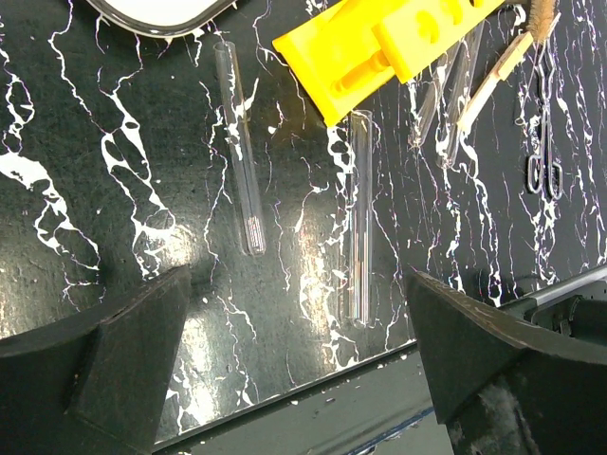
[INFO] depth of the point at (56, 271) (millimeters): 206
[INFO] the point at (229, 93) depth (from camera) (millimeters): 262
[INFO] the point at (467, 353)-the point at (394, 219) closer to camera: point at (467, 353)
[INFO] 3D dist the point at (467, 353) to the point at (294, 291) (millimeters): 192
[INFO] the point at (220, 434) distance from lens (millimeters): 248
